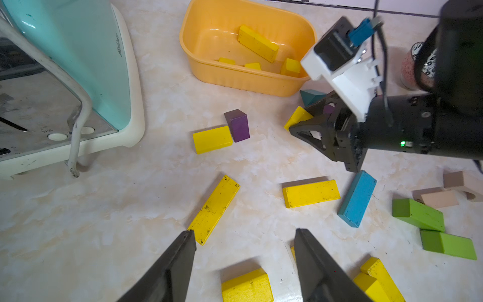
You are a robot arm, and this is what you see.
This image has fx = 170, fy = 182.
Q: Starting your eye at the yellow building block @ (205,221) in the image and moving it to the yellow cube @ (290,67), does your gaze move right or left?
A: right
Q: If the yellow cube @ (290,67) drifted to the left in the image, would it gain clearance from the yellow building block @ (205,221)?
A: no
